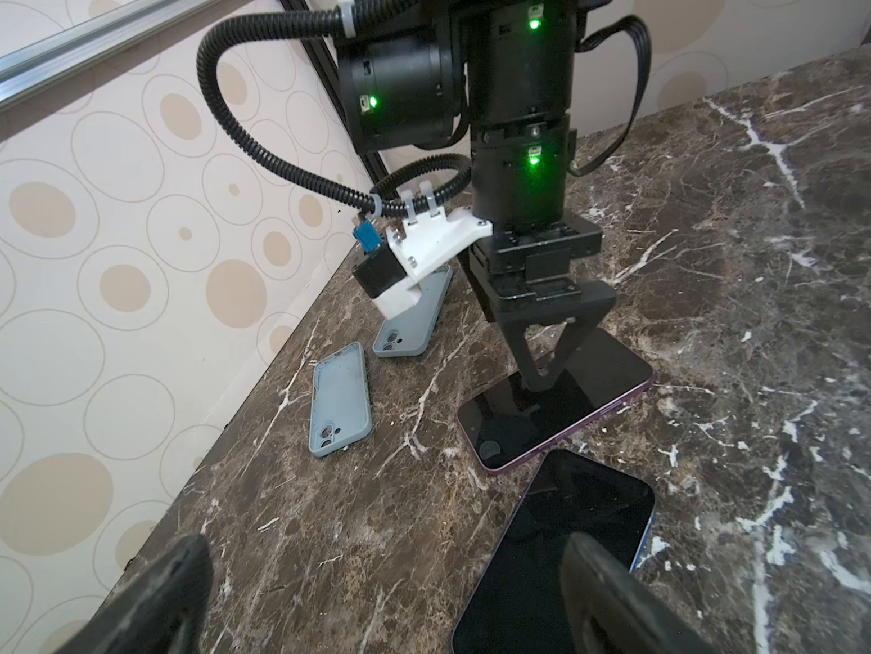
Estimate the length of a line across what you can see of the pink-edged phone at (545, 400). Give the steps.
Real span ≈ 14.7 cm
Edge pixels: (470, 444), (632, 351)
Span in pixels = sqrt((632 - 470)^2 + (444 - 351)^2) = 187 px
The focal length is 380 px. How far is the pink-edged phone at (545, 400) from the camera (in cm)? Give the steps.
Depth = focal length * real span / span in pixels = 380 * 14.7 / 187 = 29.9 cm
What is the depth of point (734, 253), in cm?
32.1
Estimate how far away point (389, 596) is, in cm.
27.8
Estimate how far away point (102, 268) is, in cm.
47.9
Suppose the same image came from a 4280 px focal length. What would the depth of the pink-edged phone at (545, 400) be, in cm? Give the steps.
Depth = focal length * real span / span in pixels = 4280 * 14.7 / 187 = 336.4 cm
